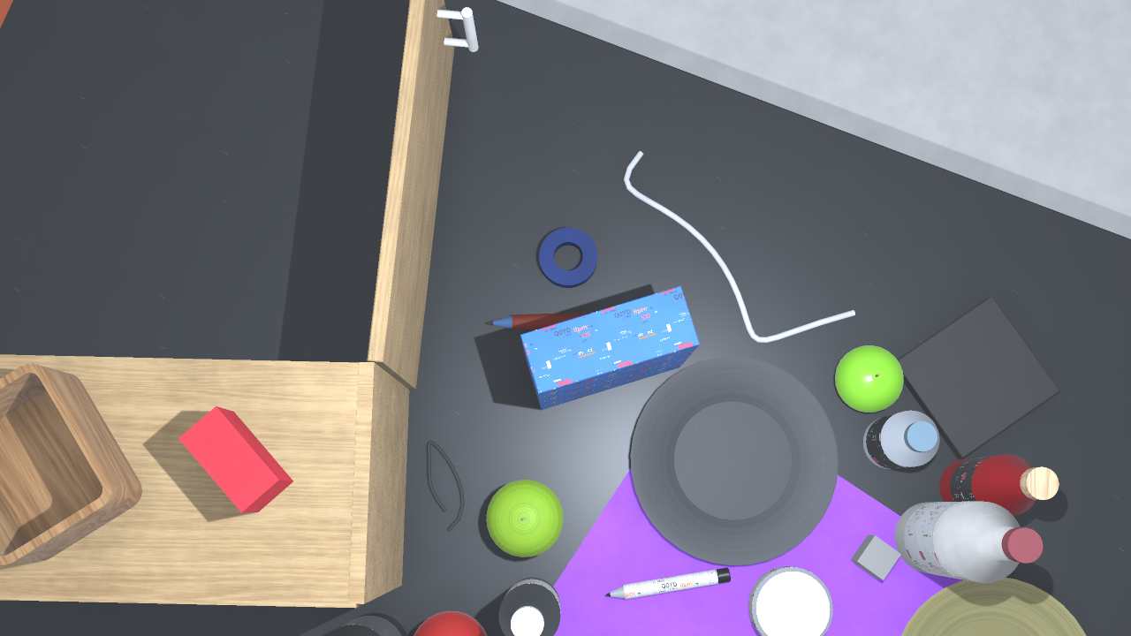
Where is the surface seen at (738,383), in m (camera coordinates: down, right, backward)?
(0.072, 0.188, -1.464)

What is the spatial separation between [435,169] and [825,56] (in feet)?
3.580

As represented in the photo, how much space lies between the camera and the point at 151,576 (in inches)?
45.93

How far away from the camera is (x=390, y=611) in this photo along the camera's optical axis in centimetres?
144.0

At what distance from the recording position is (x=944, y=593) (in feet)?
4.673

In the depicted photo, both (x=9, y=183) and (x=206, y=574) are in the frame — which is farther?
(x=9, y=183)

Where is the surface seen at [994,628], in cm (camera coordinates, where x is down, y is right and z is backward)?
(33.1, 45.8, -143.5)

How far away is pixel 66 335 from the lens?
1480mm

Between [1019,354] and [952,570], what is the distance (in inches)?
11.73

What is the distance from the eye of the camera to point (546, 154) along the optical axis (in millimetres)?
1510

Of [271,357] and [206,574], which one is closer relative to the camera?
[206,574]

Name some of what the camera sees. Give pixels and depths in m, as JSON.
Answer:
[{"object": "bottle", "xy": [965, 541], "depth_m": 1.240}, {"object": "can", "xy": [790, 603], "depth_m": 1.407}]

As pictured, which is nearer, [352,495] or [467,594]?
[352,495]

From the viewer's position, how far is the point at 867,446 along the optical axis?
1448 mm

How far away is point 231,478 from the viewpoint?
1117mm

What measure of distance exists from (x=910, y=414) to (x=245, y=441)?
66.6 cm

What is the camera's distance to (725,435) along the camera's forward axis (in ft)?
4.798

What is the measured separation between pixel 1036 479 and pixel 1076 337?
311 millimetres
